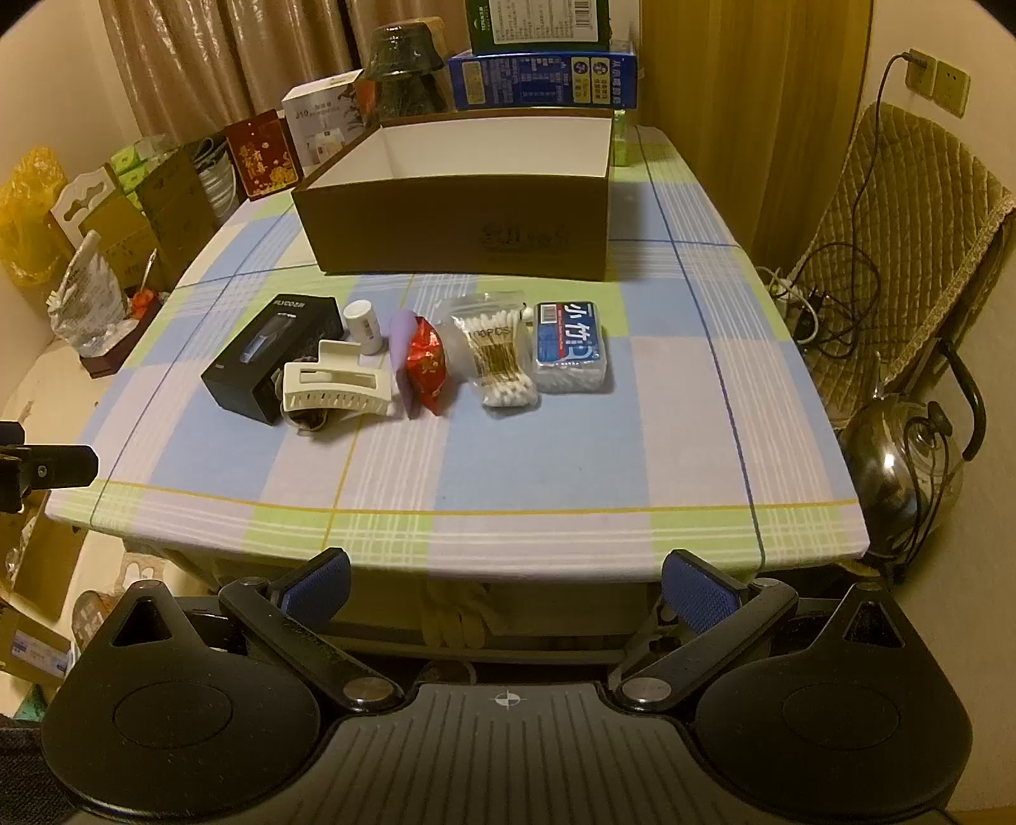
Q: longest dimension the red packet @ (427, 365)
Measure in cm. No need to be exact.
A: Approximately 6 centimetres.
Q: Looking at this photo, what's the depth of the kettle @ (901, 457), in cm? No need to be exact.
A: I'd say 48 centimetres.
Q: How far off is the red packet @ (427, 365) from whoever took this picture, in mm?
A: Estimated at 351 millimetres.
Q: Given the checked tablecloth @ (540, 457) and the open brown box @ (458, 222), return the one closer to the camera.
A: Pretty sure it's the checked tablecloth.
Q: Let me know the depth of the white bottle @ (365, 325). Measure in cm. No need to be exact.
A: I'd say 40 centimetres.
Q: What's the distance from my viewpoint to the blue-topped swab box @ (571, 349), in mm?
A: Its depth is about 363 millimetres.
